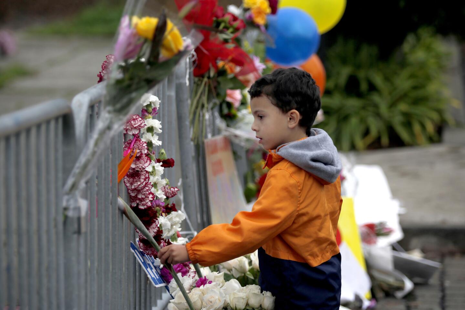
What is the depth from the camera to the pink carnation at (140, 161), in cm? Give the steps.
Edge pixels: (131, 164), (149, 164)
Physical span across the line of sight ≈ 6.5 cm
Span in pixels = 149 − 131 = 18 px
Focal length ≈ 1130 px
Depth = focal length × physical span ÷ span in pixels = 1130 × 6.5 ÷ 18 = 408.1 cm
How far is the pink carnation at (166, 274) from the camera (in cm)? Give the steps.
Edge pixels: (161, 268), (171, 281)
Physical span across the line of sight ≈ 5.9 cm
Span in pixels = √((171 − 161)² + (281 − 268)²) = 16 px
Depth = focal length × physical span ÷ span in pixels = 1130 × 5.9 ÷ 16 = 416.7 cm
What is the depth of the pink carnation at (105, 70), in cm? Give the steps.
Edge pixels: (111, 54), (98, 83)
Physical span across the line of sight ≈ 9.8 cm
Span in pixels = √((111 − 98)² + (83 − 54)²) = 32 px
Depth = focal length × physical span ÷ span in pixels = 1130 × 9.8 ÷ 32 = 346.1 cm
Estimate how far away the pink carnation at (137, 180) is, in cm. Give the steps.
Edge pixels: (123, 179), (149, 179)
Physical span across the line of sight ≈ 9.2 cm
Span in pixels = 149 − 123 = 26 px
Depth = focal length × physical span ÷ span in pixels = 1130 × 9.2 ÷ 26 = 399.8 cm
